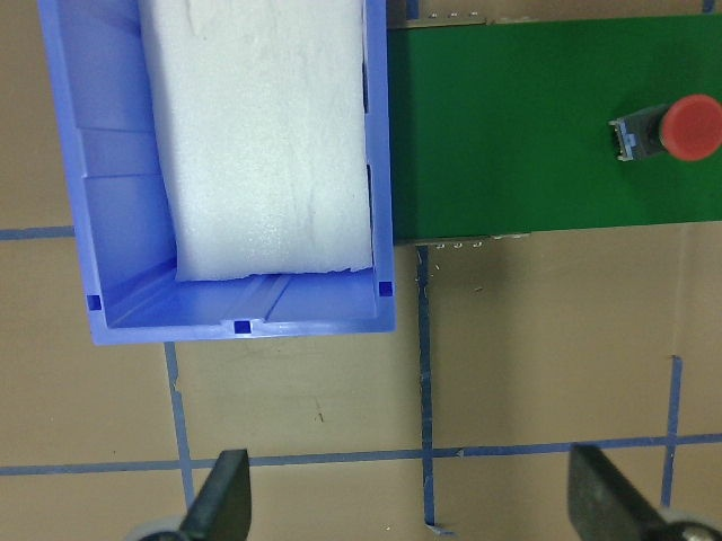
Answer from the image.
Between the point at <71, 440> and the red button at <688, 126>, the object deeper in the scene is the point at <71, 440>.
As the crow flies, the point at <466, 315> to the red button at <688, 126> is 23.1 cm.
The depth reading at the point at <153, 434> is 51.1 cm.
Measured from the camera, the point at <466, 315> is 48.4 cm away.
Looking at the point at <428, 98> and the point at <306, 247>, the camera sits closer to the point at <428, 98>.
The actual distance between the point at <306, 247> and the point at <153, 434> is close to 24.9 cm.
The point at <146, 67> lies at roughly 40.9 cm from the camera.
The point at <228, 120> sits 41.5 cm from the camera.
